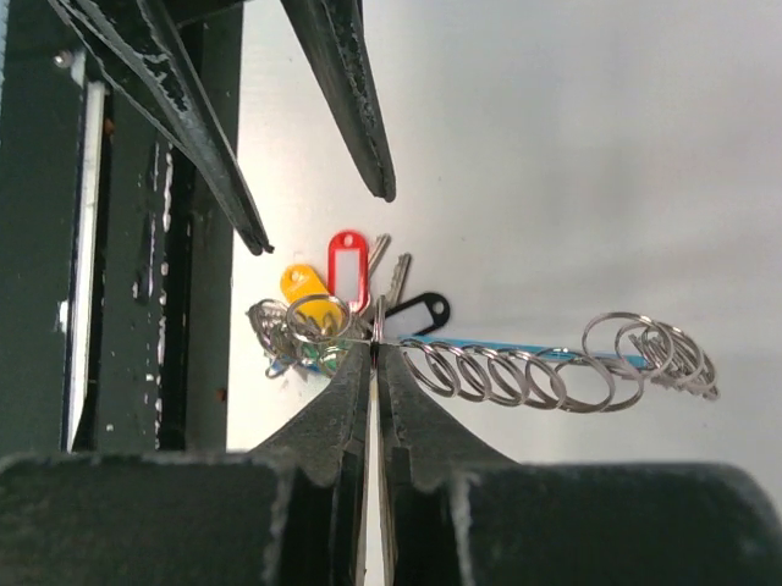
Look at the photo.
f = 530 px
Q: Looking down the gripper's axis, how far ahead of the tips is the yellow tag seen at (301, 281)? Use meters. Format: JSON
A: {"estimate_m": 0.115}
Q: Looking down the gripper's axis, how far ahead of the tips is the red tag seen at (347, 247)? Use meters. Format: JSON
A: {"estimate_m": 0.130}
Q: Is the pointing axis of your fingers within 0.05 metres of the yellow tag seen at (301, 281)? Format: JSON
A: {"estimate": false}
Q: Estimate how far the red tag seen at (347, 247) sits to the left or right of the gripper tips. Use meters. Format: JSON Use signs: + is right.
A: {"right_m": -0.016}
